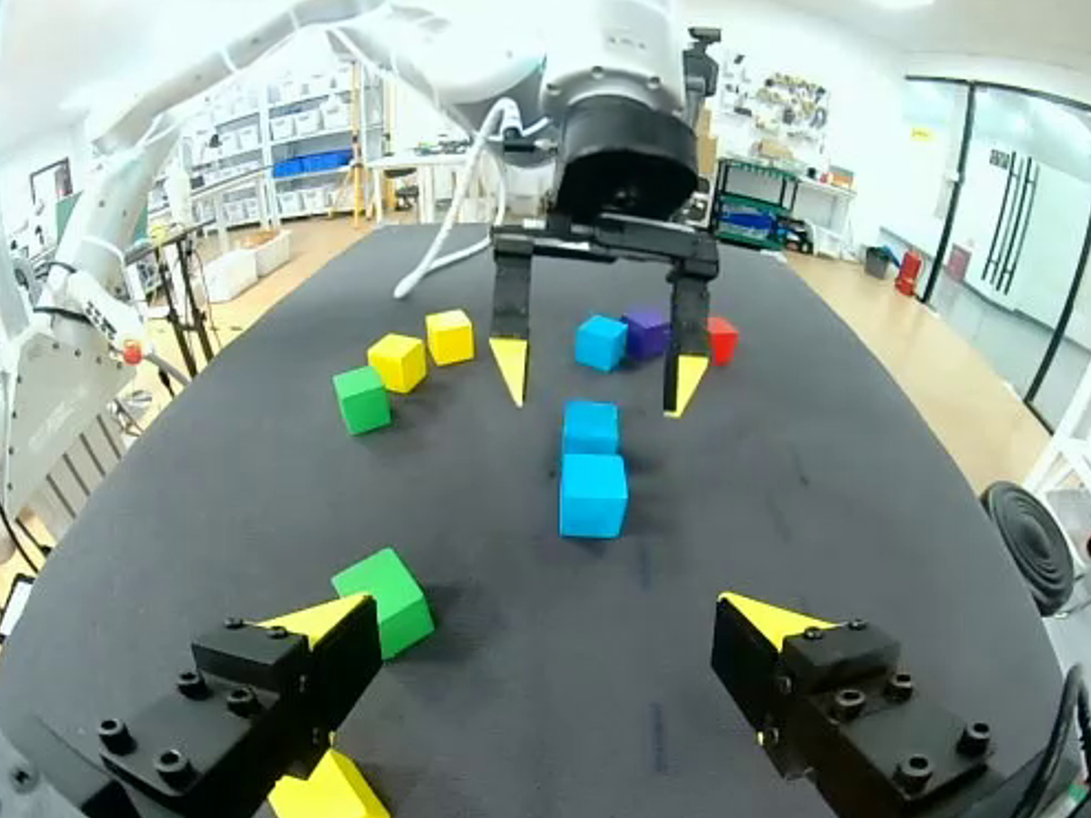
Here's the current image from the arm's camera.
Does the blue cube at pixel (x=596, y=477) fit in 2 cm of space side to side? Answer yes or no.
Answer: No
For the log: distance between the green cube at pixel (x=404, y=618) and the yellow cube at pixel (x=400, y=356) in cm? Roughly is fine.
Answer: Around 19 cm
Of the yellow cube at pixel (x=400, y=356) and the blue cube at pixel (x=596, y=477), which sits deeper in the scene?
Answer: The yellow cube
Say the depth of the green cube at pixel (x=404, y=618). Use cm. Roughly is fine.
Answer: Around 16 cm
